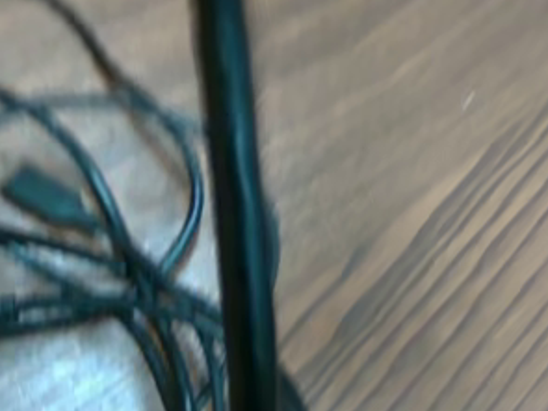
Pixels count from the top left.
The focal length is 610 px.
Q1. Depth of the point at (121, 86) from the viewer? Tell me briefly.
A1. 24.2 cm.

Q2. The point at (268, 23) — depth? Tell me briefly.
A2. Estimated at 27.1 cm.

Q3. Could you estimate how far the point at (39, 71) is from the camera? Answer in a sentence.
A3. That's 23.7 cm.

